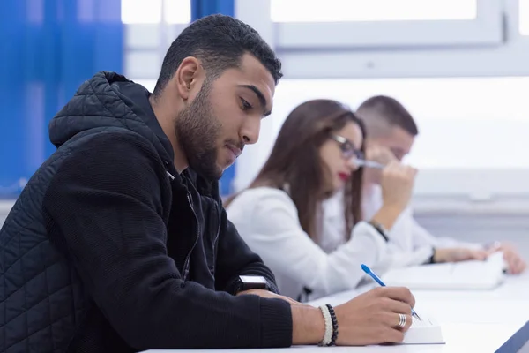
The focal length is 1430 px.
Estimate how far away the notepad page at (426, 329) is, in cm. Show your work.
Edges: (402, 341), (445, 341)
Physical size ≈ 5.4 cm
Size in pixels = 445 − 402 = 43 px
Distance = focal length × physical size ÷ size in pixels = 1430 × 5.4 ÷ 43 = 179.6 cm
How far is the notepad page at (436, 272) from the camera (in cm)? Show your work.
Edges: (383, 282), (504, 263)
Physical size ≈ 23.4 cm
Size in pixels = √((504 − 383)² + (282 − 263)²) = 122 px
Distance = focal length × physical size ÷ size in pixels = 1430 × 23.4 ÷ 122 = 274.3 cm
